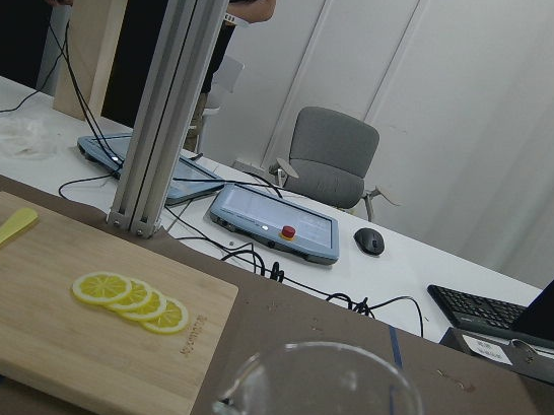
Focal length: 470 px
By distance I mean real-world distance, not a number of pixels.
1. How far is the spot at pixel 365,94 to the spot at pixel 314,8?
1.6 feet
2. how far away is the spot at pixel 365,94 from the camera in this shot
8.0 feet
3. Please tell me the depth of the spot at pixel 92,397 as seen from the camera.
1.3 feet
